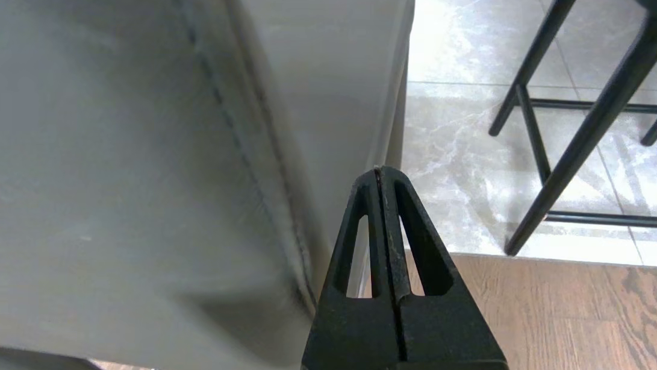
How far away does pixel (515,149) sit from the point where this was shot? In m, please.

1.02

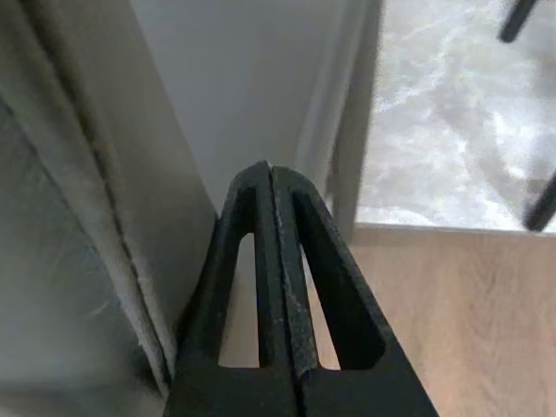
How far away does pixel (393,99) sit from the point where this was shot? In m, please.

1.01

